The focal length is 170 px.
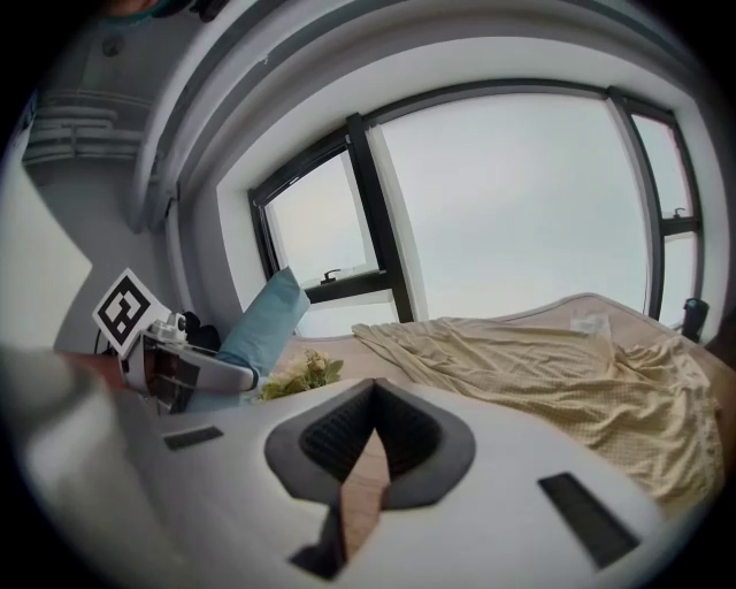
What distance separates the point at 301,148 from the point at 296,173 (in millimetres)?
155

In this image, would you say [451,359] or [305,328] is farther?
[305,328]

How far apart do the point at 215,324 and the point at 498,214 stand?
2.08m

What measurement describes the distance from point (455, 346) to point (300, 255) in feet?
3.54

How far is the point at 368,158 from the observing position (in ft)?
2.38

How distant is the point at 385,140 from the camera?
752 millimetres

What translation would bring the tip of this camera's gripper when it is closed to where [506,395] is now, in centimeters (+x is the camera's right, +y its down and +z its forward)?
(21.3, 10.7, 9.8)

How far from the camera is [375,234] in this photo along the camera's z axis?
2.658ft

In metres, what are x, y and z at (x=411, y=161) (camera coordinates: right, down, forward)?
(0.191, -0.654, 0.745)

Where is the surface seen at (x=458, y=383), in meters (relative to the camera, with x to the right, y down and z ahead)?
(0.148, 0.161, 0.264)

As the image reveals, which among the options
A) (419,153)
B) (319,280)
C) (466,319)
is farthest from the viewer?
(319,280)

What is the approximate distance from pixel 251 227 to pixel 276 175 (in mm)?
405

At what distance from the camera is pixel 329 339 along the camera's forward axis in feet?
2.20

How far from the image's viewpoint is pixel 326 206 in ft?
3.16

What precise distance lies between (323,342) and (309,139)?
1.10 m

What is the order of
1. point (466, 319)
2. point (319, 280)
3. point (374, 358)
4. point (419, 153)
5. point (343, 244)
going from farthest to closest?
point (319, 280) > point (343, 244) > point (419, 153) > point (466, 319) > point (374, 358)

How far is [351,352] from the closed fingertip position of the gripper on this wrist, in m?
0.45

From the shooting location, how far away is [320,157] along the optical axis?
32.70 inches

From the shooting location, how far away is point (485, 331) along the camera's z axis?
1.322 ft

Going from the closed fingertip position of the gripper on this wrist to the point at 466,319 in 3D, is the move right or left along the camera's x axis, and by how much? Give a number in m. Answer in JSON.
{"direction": "right", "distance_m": 0.304}

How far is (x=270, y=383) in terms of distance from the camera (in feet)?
1.15

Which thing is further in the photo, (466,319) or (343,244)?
(343,244)

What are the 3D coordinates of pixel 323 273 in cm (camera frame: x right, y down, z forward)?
(-31.8, -11.8, 109.1)

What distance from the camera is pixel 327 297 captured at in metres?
1.06

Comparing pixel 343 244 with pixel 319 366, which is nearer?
pixel 319 366

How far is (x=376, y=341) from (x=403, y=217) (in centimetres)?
61.7

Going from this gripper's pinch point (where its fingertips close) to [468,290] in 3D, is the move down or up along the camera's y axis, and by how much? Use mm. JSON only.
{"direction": "up", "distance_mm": 58}
